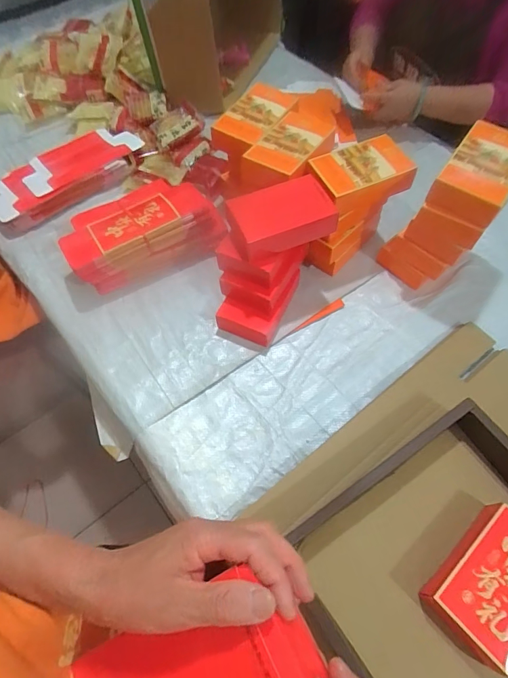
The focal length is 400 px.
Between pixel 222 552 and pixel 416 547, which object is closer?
pixel 222 552

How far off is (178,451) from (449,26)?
1.11 m

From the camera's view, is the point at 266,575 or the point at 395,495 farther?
the point at 395,495

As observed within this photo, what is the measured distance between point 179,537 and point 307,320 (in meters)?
0.55

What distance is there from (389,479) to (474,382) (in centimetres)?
23.1

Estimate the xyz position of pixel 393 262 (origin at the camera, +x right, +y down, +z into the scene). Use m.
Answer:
(0.278, -0.151, 0.787)

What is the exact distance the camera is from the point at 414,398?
2.127 ft

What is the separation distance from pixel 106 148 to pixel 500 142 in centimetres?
83.2

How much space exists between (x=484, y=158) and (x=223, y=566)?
2.176 feet

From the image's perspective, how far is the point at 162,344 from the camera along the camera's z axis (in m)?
0.73

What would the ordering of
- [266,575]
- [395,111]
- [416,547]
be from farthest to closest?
[395,111], [416,547], [266,575]

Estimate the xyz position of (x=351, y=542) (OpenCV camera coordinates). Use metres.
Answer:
(0.133, 0.278, 0.542)

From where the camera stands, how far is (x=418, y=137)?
1.01m

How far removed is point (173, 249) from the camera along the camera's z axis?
2.580 ft

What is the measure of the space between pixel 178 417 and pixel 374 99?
838 millimetres

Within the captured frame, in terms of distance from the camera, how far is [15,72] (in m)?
1.11

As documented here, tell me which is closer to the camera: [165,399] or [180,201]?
[165,399]

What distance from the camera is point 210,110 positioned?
110.3 cm

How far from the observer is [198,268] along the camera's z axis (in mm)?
821

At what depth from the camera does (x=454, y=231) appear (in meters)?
0.63

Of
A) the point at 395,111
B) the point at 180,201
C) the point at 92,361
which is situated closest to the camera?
the point at 92,361

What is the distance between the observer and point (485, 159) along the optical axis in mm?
603

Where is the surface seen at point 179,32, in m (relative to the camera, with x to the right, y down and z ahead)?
(-0.172, -0.701, 0.909)
